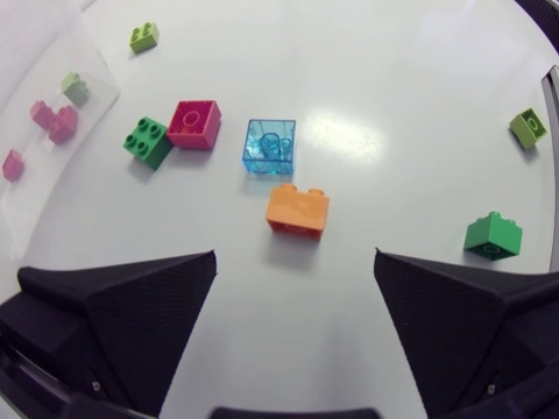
With the orange brick at column 296, row 210 as zero, what's the depth of the spot at pixel column 139, row 101?
78 millimeters
With the spot at pixel column 262, row 392 as zero, what's the depth of the spot at pixel column 104, row 127?
74 millimeters
With the spot at pixel column 211, row 240 as zero, what's the depth of the spot at pixel column 453, row 32?
44 millimeters
Please report the distance between the lens and the spot at pixel column 296, row 232.
165 millimeters
Less than 80 millimeters between the lens and the spot at pixel column 365, row 345? True or false?
false
distance the orange brick at column 296, row 210 and the spot at pixel column 139, row 101
197 millimeters
